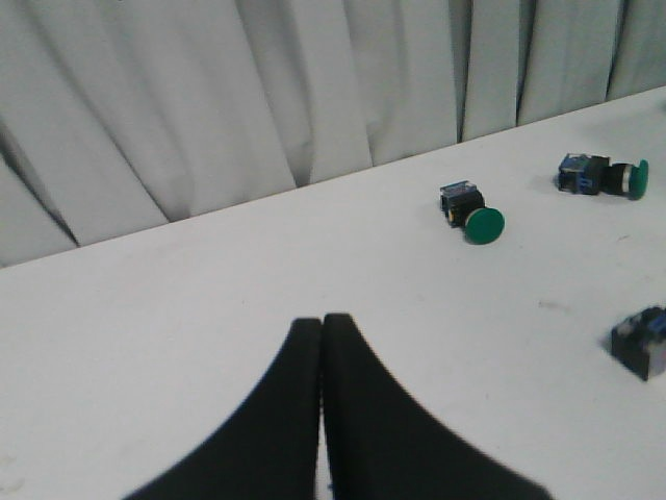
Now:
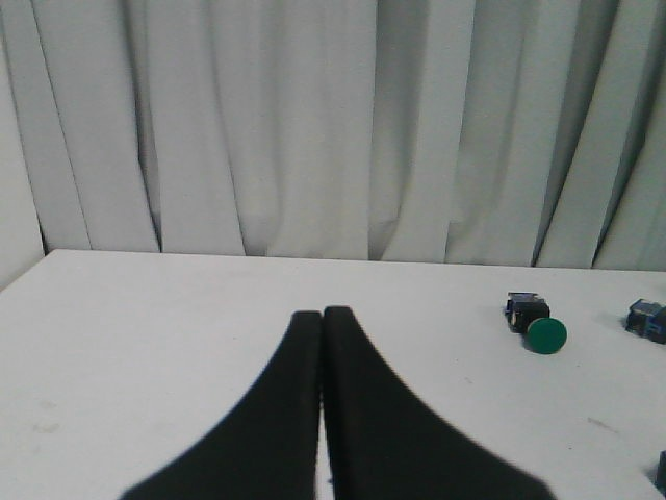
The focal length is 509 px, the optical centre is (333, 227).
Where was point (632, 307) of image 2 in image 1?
[561, 167]
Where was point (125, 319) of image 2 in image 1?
[62, 341]
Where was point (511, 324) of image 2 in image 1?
[449, 220]
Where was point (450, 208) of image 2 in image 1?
[362, 111]
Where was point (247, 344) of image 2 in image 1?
[195, 330]
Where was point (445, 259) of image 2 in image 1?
[373, 162]
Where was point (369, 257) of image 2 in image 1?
[297, 184]
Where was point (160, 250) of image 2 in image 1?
[77, 245]
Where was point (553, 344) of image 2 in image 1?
[493, 232]
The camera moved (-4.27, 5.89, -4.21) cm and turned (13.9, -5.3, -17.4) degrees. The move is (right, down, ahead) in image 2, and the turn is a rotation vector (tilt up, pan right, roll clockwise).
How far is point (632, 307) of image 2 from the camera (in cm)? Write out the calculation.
Match in image 1: (561, 167)
Lens distortion: small
With the camera's turn undone = (561, 167) rotated by (-13.9, 5.3, 17.4) degrees = (613, 373)
Parallax in y = 373 - 307 = 66 px
Pixels from centre = 373 - 227 = 146 px
Depth = (focal length × move down - pixels from centre × move ahead) / parallax = (509 × 5.89 - 146 × (-4.21)) / 66 = (2998.01 - (-614.66)) / 66 = 3612.67 / 66 = 54.7 cm
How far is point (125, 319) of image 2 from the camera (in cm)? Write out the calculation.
Match in image 1: (62, 341)
Lens distortion: small
With the camera's turn undone = (62, 341) rotated by (-13.9, 5.3, 17.4) degrees = (64, 385)
Parallax in y = 385 - 319 = 66 px
Pixels from centre = 385 - 227 = 158 px
Depth = (focal length × move down - pixels from centre × move ahead) / parallax = (509 × 5.89 - 158 × (-4.21)) / 66 = (2998.01 - (-665.18)) / 66 = 3663.19 / 66 = 55.5 cm
